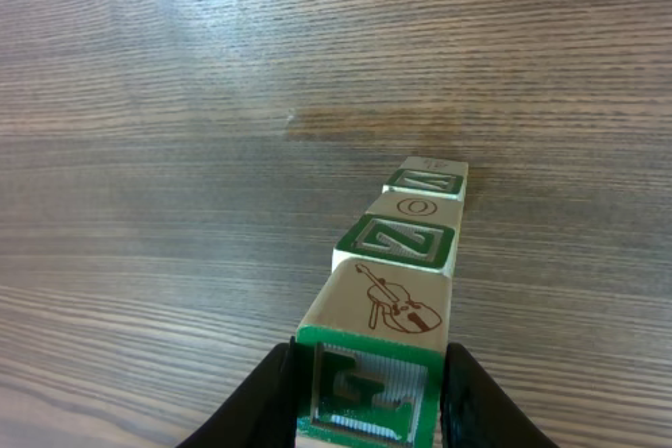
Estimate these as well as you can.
In the wrist camera view, aligning the jaws with the brown violin drawing takes a move of 0.3 inches to the right and 0.4 inches up.
The green-faced cube @ (377, 320) is located 0.5 inches from the end effector's fingertips.
